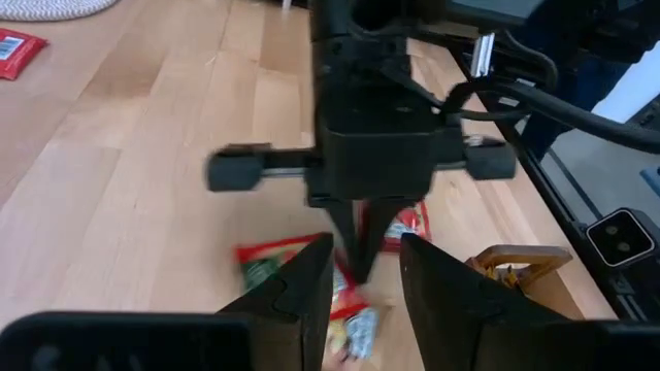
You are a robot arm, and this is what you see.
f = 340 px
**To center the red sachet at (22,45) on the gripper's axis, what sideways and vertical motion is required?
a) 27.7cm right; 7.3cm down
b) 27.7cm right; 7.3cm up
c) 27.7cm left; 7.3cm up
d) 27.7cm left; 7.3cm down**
c)

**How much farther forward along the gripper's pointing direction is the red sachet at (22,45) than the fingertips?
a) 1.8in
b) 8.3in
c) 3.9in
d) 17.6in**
b)

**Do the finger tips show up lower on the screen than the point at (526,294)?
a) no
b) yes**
a)

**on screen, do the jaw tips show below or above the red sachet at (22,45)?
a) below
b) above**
a)

